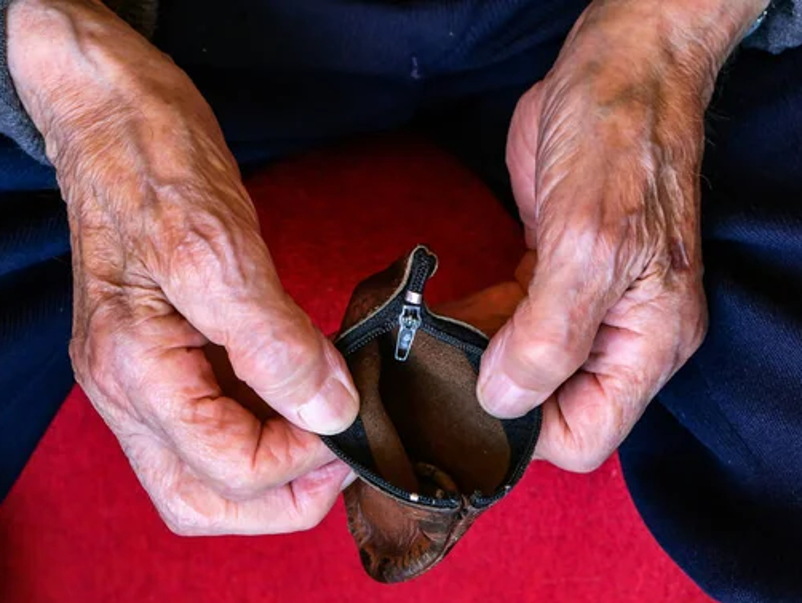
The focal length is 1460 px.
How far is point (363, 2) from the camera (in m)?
0.446
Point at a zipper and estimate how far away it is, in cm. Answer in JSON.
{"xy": [408, 328], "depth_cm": 40.0}
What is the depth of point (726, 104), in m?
0.450
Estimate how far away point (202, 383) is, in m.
0.394
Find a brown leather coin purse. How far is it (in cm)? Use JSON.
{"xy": [420, 426], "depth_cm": 42.6}
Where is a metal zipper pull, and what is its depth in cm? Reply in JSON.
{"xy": [408, 325], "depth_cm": 39.8}
